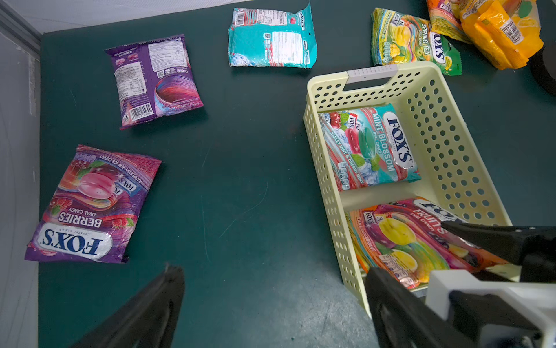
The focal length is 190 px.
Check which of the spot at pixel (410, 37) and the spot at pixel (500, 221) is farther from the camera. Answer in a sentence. Checking the spot at pixel (410, 37) against the spot at pixel (500, 221), the farther from the camera turns out to be the spot at pixel (410, 37).
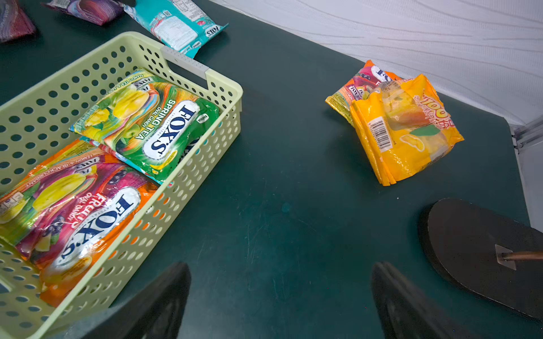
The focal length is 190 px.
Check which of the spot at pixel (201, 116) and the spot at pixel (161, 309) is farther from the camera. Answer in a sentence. Checking the spot at pixel (201, 116) against the spot at pixel (161, 309), the farther from the camera turns out to be the spot at pixel (201, 116).
